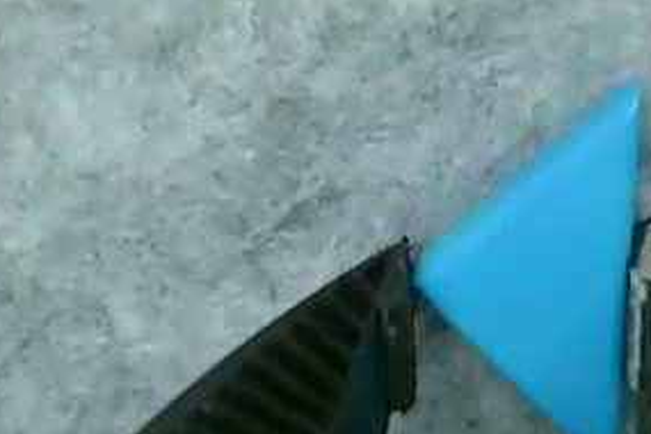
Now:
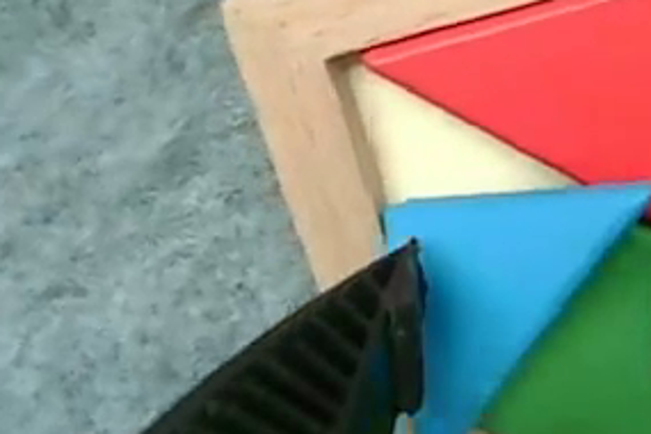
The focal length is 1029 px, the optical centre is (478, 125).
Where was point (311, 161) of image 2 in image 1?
out of view
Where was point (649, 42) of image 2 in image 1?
out of view
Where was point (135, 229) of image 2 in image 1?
out of view
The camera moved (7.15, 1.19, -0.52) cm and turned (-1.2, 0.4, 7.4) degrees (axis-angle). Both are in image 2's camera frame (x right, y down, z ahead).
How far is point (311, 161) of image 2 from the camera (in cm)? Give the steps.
Match in image 1: out of view, so can't triangulate
Depth ≈ 12.4 cm
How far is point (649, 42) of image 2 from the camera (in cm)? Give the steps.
Match in image 1: out of view, so can't triangulate
Depth ≈ 11.7 cm
